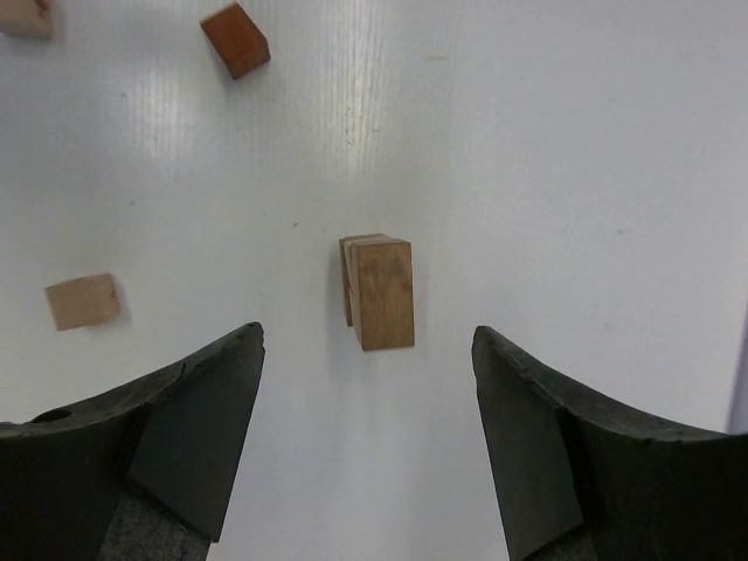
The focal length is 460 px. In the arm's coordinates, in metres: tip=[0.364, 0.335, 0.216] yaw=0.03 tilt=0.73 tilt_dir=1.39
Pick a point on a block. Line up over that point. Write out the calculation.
Block: at (240, 43)
Spot straight below the gripper: (329, 259)
Gap right in the image: about -0.056 m
Gap up in the image: about 0.140 m
Image right, in the arm's axes = (cos(yaw), sin(yaw)) = (cos(0.03), sin(0.03)) = (1.000, 0.030)
Image up, in the arm's axes = (-sin(yaw), cos(yaw)) = (-0.030, 1.000)
Move = gap right * image right + gap up * image up = -0.056 * (1.000, 0.030) + 0.140 * (-0.030, 1.000) = (-0.060, 0.138) m
Goal = tip + move = (0.364, 0.335) + (-0.060, 0.138) = (0.304, 0.473) m
Distance to move = sqrt((-0.060)^2 + 0.138^2) = 0.150 m
Lined up to begin with (within 0.02 m)? 0.150 >= 0.02, so no
